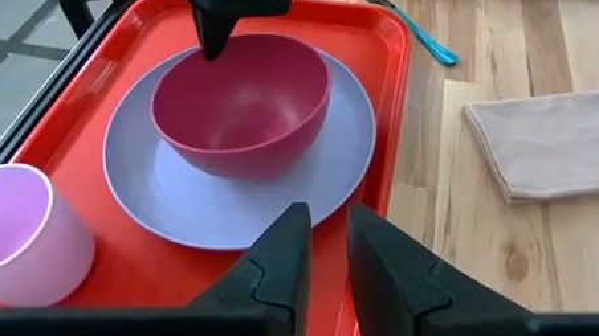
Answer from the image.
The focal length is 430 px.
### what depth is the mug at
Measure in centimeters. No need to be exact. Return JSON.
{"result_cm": 34}

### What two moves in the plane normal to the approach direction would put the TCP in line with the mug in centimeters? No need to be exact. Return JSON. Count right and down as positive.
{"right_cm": -24, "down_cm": 12}

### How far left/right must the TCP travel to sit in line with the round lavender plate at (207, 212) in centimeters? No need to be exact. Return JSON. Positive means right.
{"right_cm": -9}

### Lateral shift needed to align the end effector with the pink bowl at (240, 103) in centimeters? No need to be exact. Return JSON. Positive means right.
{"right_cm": -6}

